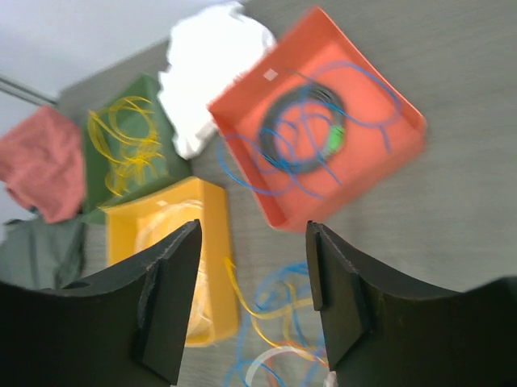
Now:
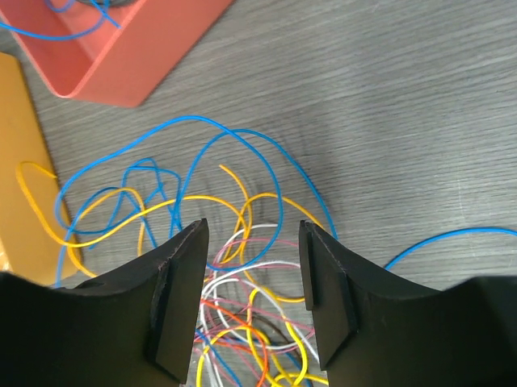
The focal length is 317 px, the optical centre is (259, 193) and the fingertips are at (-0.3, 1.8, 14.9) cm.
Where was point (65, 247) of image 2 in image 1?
[250, 315]
